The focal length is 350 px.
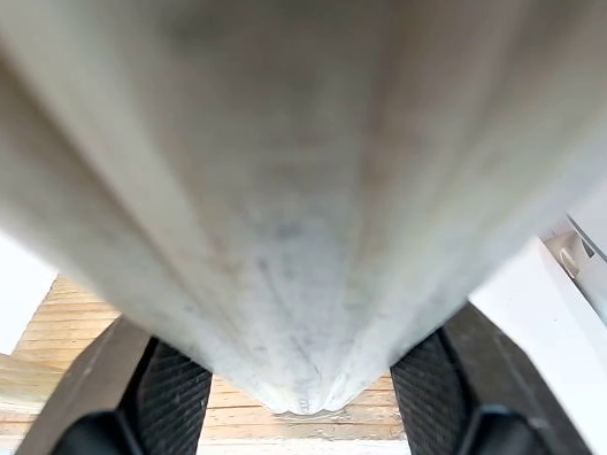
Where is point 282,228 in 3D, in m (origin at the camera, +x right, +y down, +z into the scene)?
(-0.003, 0.000, 0.048)

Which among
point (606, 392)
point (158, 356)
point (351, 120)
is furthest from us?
point (606, 392)

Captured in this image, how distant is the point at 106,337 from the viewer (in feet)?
0.205

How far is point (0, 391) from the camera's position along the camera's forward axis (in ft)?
0.445

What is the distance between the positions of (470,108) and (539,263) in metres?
0.264

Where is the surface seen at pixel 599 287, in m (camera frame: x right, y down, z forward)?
(0.184, 0.038, 0.224)

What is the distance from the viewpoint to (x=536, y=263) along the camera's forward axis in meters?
0.255

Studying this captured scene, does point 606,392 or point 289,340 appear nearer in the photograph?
point 289,340

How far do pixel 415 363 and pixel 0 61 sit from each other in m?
0.079

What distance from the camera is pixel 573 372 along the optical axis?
20.3cm

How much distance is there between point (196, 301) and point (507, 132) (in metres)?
0.051

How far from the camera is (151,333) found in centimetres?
6.3

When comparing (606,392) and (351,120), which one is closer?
(351,120)

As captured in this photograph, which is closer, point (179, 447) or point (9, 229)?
point (9, 229)

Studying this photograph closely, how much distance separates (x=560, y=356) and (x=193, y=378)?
22.6 centimetres

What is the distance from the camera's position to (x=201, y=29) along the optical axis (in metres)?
0.034

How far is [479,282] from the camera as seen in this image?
64 mm

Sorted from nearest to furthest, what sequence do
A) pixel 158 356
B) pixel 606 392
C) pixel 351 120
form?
pixel 351 120, pixel 158 356, pixel 606 392

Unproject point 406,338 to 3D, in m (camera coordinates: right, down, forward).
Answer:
(0.020, 0.021, 0.068)

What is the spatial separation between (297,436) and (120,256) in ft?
0.408

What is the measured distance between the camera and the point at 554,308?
0.759 ft

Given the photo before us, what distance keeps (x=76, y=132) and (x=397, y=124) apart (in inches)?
1.43

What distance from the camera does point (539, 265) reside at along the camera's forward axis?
9.96 inches
